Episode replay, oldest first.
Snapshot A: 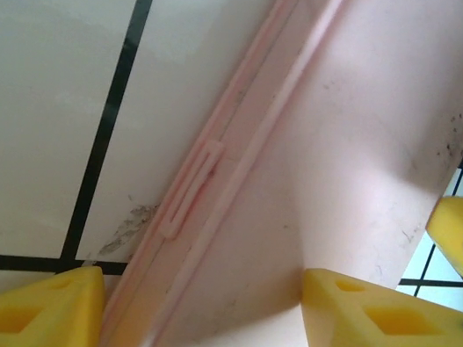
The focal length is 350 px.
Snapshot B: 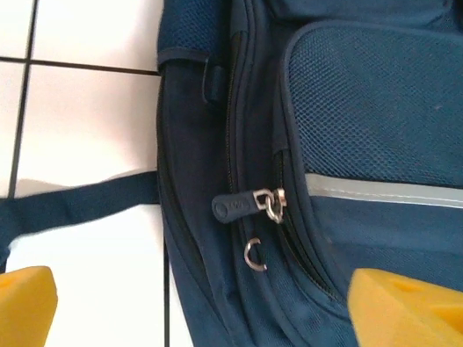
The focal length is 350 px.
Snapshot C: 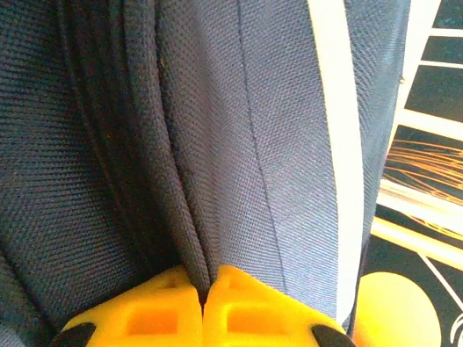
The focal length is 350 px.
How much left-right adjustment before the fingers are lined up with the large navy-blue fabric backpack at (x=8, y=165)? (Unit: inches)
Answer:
Left by 1.4 inches.
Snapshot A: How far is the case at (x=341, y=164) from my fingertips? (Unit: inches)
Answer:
1.9 inches.
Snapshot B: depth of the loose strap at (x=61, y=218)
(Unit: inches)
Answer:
8.5 inches.
